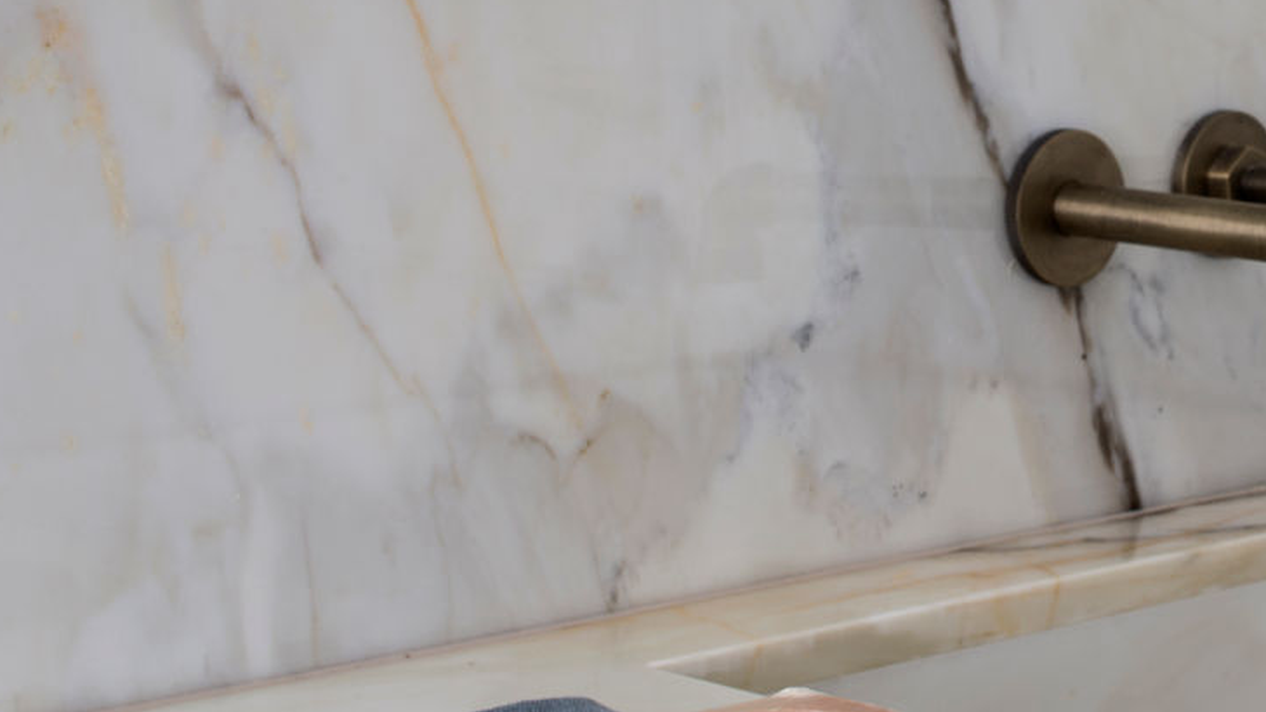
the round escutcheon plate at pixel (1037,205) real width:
0.05 m
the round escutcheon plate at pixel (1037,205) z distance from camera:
1.37 m
